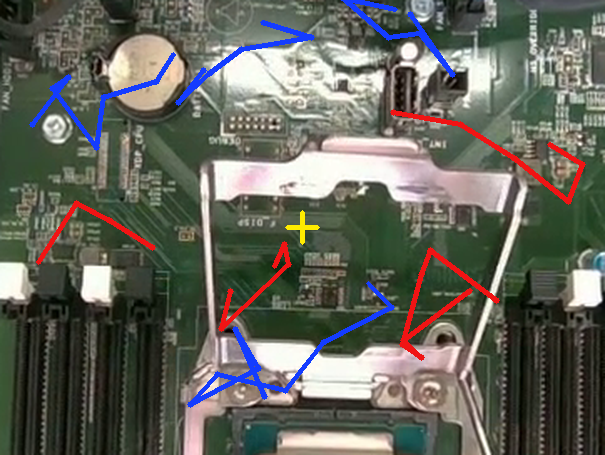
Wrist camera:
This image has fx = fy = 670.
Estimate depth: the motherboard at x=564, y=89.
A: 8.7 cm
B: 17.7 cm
B
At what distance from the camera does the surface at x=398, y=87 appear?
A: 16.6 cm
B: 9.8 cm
A
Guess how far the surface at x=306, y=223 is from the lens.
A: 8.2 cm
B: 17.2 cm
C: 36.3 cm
B
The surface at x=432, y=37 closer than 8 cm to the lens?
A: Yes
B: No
B
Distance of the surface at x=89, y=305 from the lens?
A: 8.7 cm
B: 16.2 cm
B
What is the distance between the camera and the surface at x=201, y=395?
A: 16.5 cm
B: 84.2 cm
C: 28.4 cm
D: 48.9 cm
A
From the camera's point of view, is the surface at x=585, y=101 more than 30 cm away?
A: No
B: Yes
A
